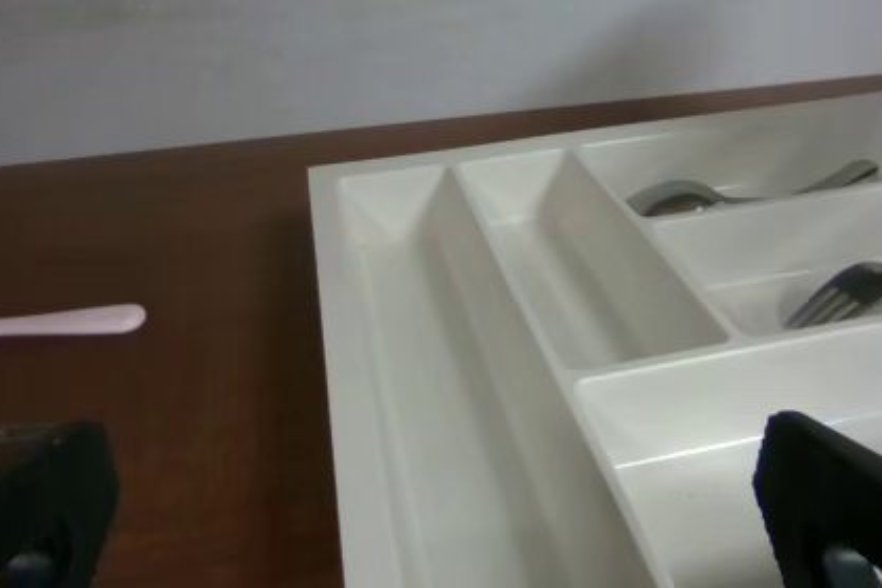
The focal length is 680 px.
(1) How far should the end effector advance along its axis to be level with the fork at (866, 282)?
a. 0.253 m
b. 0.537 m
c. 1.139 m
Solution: a
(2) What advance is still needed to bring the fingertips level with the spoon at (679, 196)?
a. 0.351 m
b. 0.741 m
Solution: a
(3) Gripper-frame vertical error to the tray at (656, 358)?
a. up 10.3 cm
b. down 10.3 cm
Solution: b
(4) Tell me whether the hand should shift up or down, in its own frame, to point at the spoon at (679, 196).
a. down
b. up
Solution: a
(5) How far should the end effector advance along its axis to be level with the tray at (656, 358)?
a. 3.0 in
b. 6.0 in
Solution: b
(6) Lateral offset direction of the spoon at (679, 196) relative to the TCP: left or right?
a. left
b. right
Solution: b
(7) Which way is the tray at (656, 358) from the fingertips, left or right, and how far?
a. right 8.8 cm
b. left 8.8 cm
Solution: a
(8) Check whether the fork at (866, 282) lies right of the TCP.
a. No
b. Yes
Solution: b
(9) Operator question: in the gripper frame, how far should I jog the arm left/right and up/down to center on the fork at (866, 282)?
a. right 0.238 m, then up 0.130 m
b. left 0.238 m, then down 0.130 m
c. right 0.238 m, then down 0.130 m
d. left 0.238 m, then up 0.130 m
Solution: c
